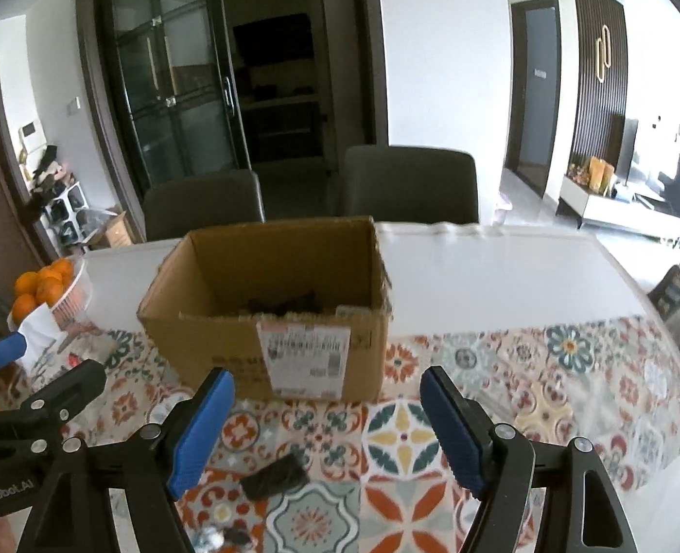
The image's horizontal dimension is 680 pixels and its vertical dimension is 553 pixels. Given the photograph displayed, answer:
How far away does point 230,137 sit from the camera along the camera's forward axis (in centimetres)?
136.4

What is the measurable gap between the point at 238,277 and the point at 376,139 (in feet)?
3.686

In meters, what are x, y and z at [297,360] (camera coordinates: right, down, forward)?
(-0.038, 0.076, 0.262)

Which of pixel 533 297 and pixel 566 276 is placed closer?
pixel 533 297

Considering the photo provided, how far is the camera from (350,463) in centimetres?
26.4

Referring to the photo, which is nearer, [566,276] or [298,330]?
[298,330]

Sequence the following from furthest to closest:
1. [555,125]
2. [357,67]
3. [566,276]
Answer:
[555,125]
[357,67]
[566,276]

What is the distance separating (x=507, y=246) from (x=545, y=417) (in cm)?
36.6

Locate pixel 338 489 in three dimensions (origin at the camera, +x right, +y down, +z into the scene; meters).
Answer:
(0.000, 0.209, 0.242)

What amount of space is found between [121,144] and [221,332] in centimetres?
178.8

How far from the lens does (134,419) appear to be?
0.296m

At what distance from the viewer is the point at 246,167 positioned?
1458mm

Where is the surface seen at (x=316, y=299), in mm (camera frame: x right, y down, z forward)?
(-32, 31, 404)

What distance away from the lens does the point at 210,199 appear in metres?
0.665

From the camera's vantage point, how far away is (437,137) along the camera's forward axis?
1253 mm

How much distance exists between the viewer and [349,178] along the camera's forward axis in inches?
29.81

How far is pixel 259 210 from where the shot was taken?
0.664 m

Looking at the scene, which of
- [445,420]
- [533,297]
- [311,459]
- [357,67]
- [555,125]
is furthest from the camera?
[555,125]

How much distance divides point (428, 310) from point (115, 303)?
0.589 metres

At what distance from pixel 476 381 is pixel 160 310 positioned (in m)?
0.373

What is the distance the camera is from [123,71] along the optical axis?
3.376 feet

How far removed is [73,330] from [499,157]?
67.55 inches
